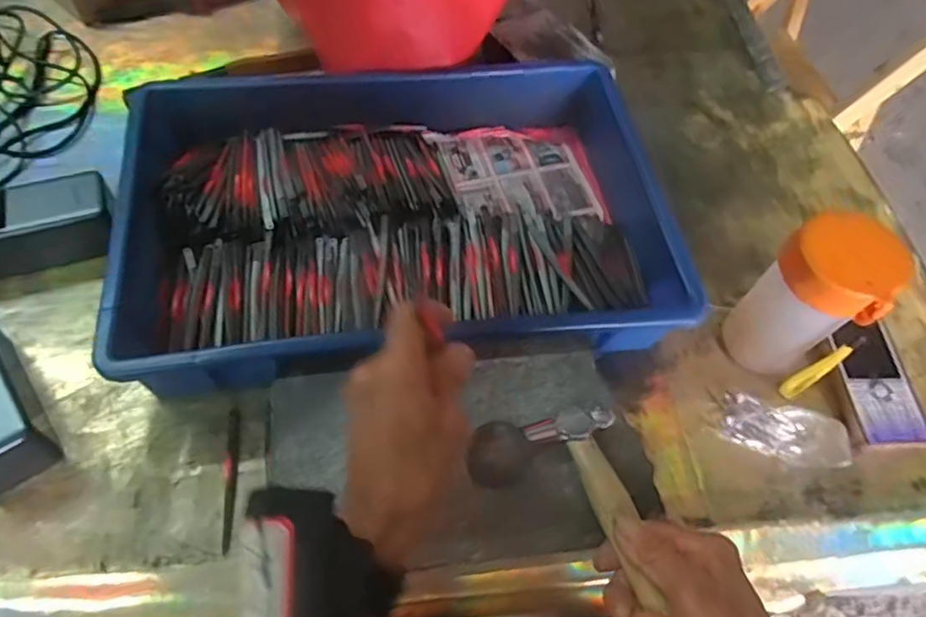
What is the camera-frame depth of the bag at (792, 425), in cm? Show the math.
Edge pixels: (719, 416), (851, 450)
Real span across the line of sight ≈ 10.4 cm
Span in pixels = √((851 − 719)² + (450 − 416)²) = 136 px
Focal length ≈ 610 px
Distance = focal length × real span / span in pixels = 610 × 10.4 / 136 = 46.6 cm
